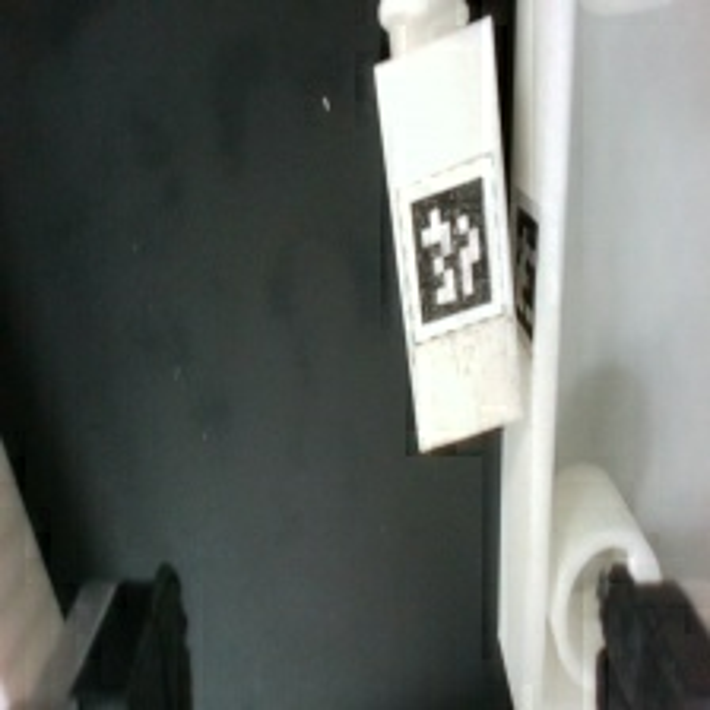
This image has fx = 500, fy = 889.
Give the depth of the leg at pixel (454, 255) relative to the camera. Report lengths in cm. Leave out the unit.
13.9
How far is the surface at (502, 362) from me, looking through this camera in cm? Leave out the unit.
14.3
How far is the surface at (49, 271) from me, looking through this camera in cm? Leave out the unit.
17.1
